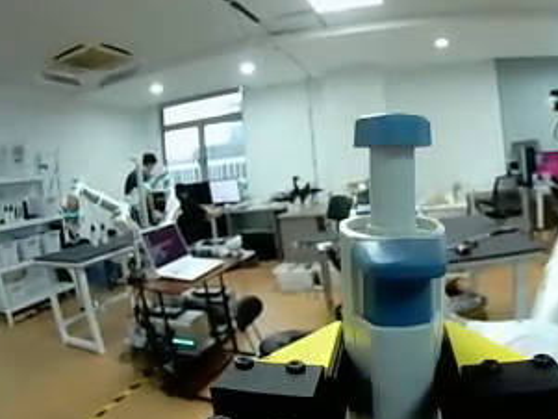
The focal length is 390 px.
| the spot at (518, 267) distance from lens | 1.64 m |
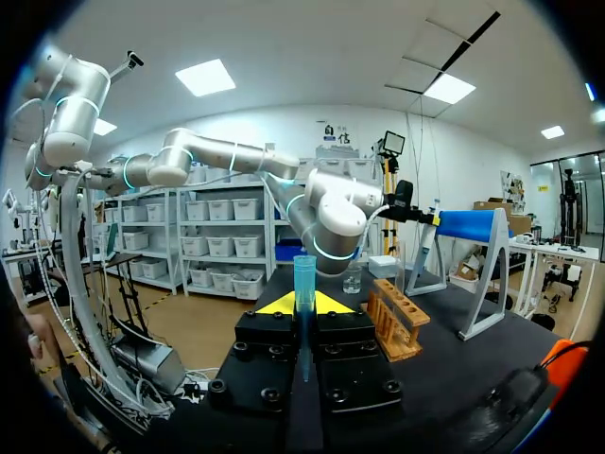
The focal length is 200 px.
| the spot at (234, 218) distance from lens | 2.21 m |
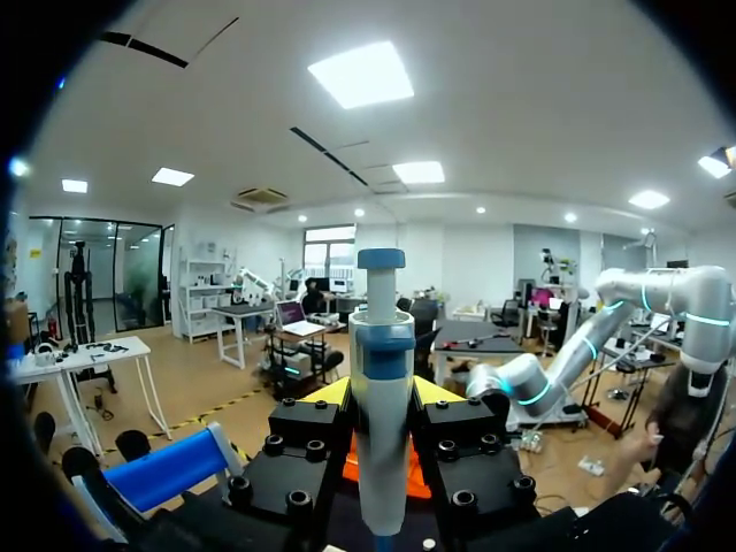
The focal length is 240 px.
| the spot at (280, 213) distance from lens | 4.56 m |
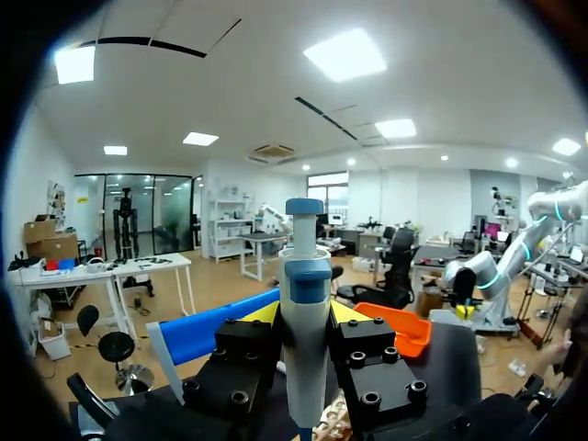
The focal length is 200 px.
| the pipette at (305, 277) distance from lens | 0.08 m |
